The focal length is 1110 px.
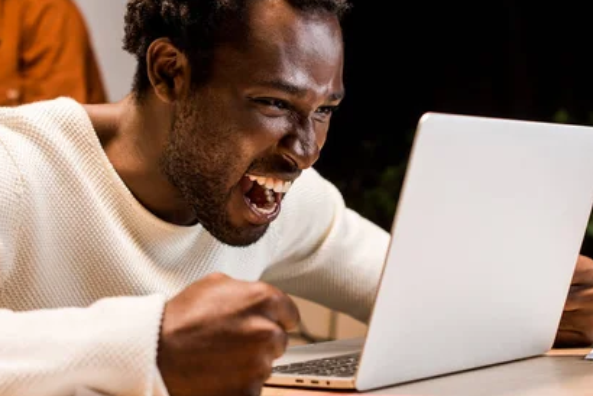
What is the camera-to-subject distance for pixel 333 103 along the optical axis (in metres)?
1.28

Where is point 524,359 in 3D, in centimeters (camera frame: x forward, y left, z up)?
(127, -26, -18)

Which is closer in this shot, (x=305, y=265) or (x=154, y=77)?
(x=154, y=77)

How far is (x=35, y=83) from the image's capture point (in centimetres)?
287

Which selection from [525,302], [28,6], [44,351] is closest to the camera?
[44,351]

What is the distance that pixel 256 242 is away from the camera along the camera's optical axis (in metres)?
1.40

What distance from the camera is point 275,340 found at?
961 mm

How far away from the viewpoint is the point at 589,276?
1.41m

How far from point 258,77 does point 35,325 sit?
41 centimetres

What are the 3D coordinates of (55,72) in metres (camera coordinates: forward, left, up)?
(2.86, 0.63, 0.33)

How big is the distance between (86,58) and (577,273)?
71.9 inches

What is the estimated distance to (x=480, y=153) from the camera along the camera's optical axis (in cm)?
100

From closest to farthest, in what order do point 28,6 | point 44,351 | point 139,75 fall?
1. point 44,351
2. point 139,75
3. point 28,6

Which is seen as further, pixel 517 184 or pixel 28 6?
pixel 28 6

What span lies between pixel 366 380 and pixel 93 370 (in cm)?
25

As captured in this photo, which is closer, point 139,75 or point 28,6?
point 139,75

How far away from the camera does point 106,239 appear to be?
1320mm

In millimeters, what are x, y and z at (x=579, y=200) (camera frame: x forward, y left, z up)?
(1203, -304, -2)

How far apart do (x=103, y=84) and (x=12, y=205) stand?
6.37 ft

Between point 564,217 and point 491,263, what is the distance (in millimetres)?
142

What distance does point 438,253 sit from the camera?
100cm

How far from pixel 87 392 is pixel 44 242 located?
40 cm

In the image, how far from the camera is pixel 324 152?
3.39m
